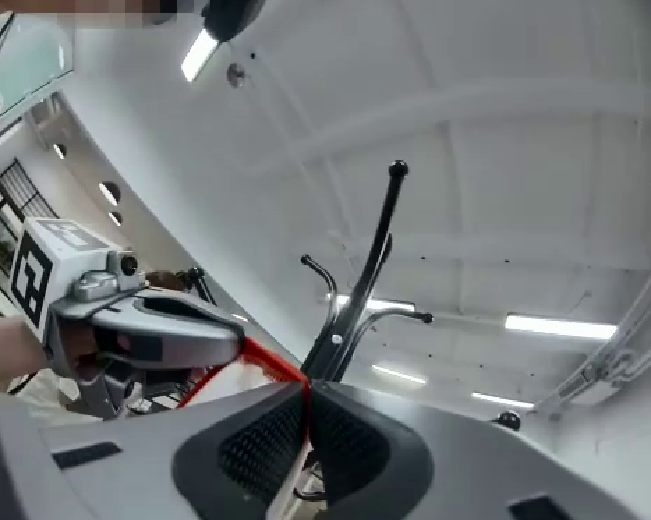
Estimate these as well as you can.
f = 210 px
I need to know: is the point at (297, 181) nearer the camera than the point at (474, 260) is? Write 1 for yes and 0 for no.
0

Out of the point at (448, 280) and the point at (471, 123), which is closer in?
The point at (471, 123).

Would you say the point at (304, 162) or the point at (297, 250) is farther from the camera?
The point at (297, 250).

How far does the point at (474, 260) sit from the point at (448, 280)?
0.49 m.

How far away does the point at (233, 198) sit from the point where this was shot?
3.38 m.

